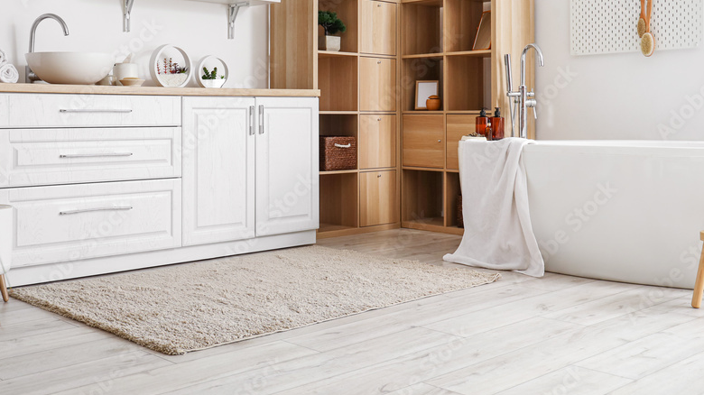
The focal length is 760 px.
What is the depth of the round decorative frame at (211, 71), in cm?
428.5
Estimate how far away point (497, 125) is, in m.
3.889
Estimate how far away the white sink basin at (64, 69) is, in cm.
338.3
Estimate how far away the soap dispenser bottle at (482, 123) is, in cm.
411.7
